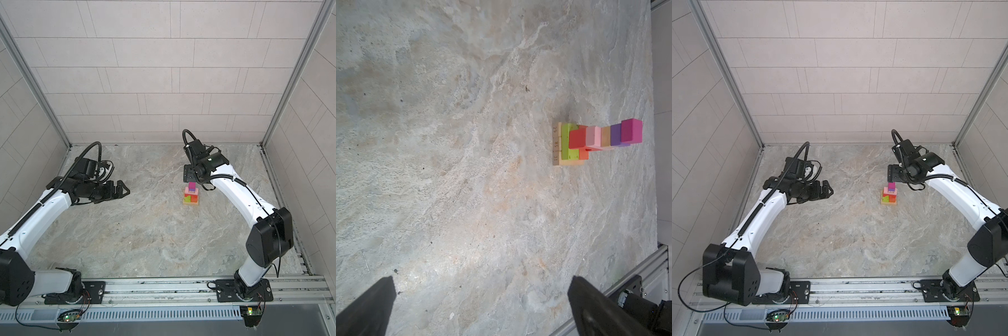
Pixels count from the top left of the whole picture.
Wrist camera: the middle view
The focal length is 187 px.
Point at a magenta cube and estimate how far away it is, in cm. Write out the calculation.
Pixel: (631, 131)
Edge pixels: (621, 131), (642, 131)
Size in pixels = 642 - 621 = 21 px
True size: about 3.0 cm
Depth = focal length * true size / size in pixels = 187 * 3.0 / 21 = 26.7 cm
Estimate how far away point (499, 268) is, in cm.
30.2
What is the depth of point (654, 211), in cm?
59.0
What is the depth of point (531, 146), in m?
0.33
